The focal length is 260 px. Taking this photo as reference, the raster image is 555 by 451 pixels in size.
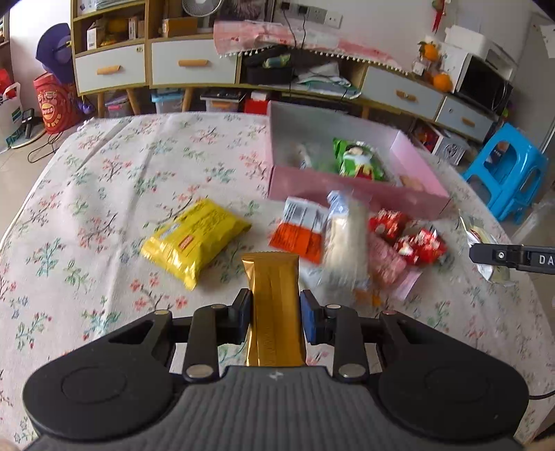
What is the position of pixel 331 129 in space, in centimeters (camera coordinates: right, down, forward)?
(9.9, -18.6, 41.9)

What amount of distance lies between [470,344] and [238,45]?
3.608ft

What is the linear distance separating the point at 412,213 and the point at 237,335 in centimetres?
30.2

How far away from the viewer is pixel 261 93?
1.000 meters

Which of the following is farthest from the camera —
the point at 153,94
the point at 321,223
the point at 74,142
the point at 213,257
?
the point at 153,94

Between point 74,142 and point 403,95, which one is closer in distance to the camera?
point 74,142

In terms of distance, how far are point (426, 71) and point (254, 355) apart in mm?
1423

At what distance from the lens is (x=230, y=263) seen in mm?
227

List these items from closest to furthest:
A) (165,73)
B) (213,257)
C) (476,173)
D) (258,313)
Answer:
(258,313), (213,257), (165,73), (476,173)

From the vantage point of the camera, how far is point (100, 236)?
0.718 feet

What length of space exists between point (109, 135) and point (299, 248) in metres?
0.360

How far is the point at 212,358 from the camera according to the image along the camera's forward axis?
0.066 meters

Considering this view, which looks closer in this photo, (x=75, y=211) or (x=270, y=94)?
(x=75, y=211)

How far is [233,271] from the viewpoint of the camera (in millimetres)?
222

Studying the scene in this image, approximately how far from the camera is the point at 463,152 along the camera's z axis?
119.6 centimetres

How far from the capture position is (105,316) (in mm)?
171

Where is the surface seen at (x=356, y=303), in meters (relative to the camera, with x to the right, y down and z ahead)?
(0.066, 0.055, 0.198)

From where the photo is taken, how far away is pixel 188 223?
0.222m

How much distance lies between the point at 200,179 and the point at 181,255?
0.418 ft

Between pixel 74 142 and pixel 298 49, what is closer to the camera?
pixel 74 142

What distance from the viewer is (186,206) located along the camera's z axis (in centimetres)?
26.5

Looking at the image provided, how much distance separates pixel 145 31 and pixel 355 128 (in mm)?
946

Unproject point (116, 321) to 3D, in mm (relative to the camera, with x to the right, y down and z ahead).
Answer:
(-128, 69, 171)
